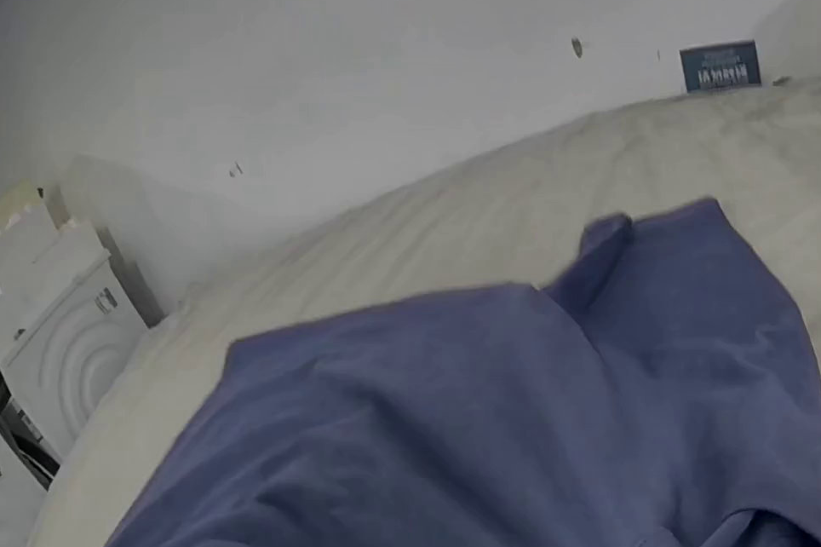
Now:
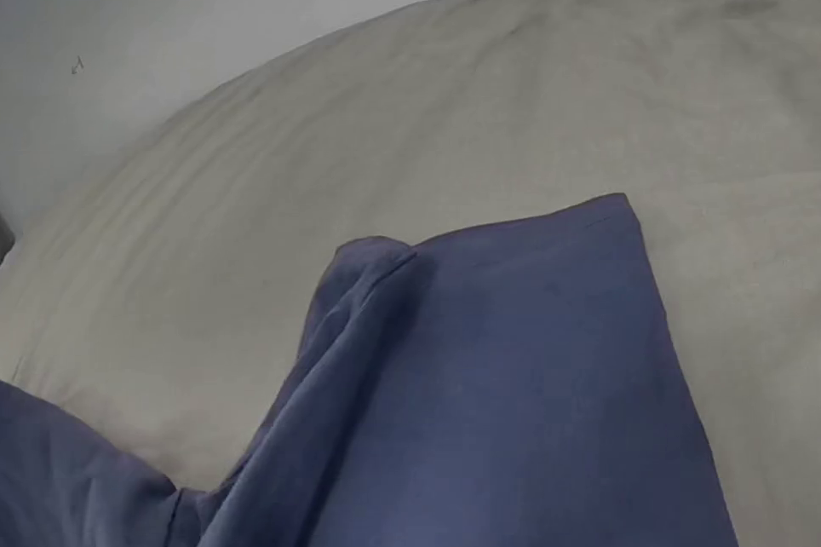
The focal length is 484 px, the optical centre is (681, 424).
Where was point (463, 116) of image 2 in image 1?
[630, 185]
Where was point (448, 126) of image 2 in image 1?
[625, 190]
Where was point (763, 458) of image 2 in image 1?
[775, 247]
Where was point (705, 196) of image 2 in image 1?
[748, 196]
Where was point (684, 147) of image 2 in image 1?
[737, 183]
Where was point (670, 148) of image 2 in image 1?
[732, 184]
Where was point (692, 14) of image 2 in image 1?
[730, 124]
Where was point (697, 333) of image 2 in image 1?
[751, 227]
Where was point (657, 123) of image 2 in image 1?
[724, 177]
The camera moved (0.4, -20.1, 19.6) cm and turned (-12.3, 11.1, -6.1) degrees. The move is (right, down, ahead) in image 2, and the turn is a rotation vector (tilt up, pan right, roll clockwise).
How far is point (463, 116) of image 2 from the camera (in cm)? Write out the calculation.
Match in image 1: (630, 185)
Lens distortion: too large to triangulate
Depth by eye ≈ 19.7 cm
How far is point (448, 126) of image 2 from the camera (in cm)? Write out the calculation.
Match in image 1: (625, 190)
Lens distortion: too large to triangulate
Depth by eye ≈ 19.2 cm
